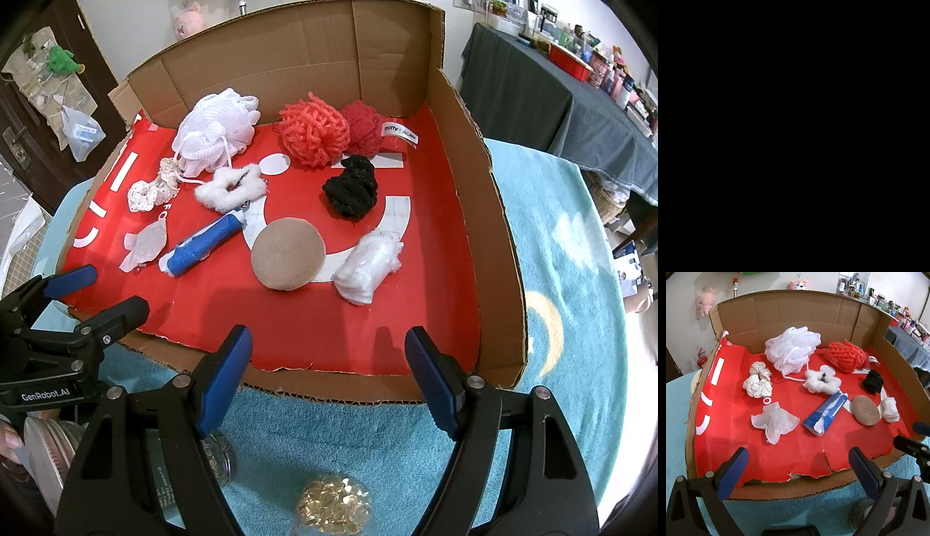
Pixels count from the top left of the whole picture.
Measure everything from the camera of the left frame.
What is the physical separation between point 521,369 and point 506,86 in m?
0.861

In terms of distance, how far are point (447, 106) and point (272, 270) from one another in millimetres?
178

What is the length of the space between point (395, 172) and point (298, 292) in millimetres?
132

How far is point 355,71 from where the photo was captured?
19.6 centimetres

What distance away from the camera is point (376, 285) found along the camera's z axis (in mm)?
145

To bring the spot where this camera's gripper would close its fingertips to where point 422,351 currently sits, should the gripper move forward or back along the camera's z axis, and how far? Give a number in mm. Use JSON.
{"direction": "back", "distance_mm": 39}

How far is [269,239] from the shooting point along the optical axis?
0.582 ft

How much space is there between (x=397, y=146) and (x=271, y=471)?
0.281 metres

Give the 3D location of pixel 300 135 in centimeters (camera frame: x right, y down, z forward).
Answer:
(-2.1, -10.1, 18.2)

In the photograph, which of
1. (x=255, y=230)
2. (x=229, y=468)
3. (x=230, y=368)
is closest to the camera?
(x=230, y=368)

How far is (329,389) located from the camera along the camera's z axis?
11.0cm

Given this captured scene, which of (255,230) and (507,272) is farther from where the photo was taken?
(255,230)

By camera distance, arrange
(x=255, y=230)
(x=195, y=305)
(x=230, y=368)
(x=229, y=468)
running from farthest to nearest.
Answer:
(x=255, y=230)
(x=195, y=305)
(x=229, y=468)
(x=230, y=368)

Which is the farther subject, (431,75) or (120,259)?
(120,259)

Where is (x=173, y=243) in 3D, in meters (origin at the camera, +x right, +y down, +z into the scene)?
(-0.141, -0.018, 0.202)

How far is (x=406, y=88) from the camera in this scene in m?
0.201

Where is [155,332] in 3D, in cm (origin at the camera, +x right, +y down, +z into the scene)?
(-12.6, 5.0, 15.2)

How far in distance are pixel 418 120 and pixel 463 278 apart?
0.176m

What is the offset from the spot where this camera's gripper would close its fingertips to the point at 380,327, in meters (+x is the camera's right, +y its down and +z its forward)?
(0.032, 0.003, 0.020)

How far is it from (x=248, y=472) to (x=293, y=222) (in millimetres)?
180

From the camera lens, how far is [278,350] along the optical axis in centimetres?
15.0

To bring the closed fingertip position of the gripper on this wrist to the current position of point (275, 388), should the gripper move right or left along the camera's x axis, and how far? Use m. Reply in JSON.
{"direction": "left", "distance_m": 0.025}

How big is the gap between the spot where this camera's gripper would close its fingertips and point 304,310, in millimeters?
36

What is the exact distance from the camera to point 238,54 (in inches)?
7.07

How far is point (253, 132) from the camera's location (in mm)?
233

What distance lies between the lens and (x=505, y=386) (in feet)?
0.237

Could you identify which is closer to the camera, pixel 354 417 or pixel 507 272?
pixel 507 272
